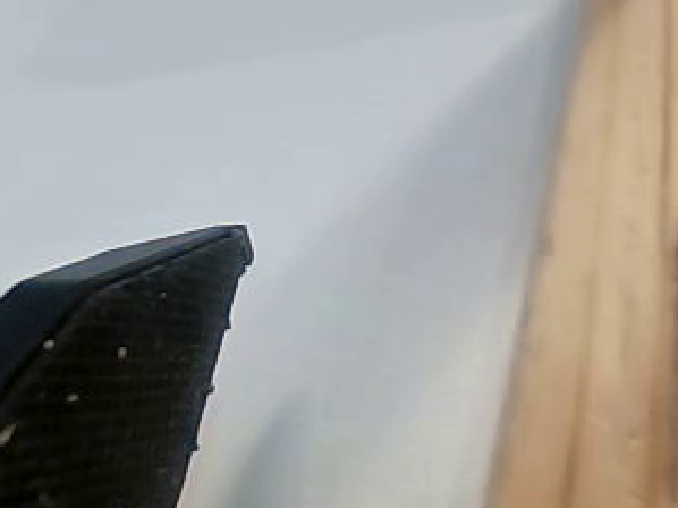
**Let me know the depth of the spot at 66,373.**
Approx. 7.0 cm

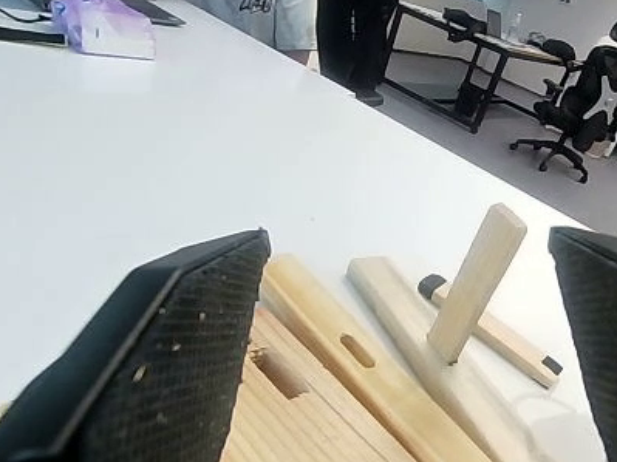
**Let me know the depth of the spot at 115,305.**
Approx. 6.9 cm

